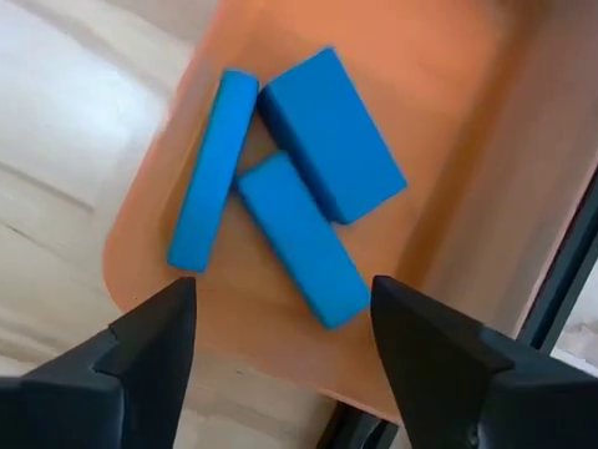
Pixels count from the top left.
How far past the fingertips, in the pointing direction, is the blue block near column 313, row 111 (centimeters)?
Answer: Approx. 5.8 cm.
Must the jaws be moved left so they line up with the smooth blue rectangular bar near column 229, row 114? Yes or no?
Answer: yes
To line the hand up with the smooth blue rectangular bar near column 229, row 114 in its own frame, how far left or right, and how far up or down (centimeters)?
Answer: Go 1.6 cm left and 4.2 cm up.
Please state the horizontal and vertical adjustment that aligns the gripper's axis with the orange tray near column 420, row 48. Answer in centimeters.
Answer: Go 7.0 cm right and 6.8 cm up.
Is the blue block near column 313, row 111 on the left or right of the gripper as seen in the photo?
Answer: Right, as far as I can tell.
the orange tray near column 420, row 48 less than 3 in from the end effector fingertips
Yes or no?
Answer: no
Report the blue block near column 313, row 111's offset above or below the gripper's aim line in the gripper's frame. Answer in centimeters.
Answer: Shift 4.3 cm up.
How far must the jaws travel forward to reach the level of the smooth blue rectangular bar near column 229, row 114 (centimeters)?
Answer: Approximately 6.2 cm.
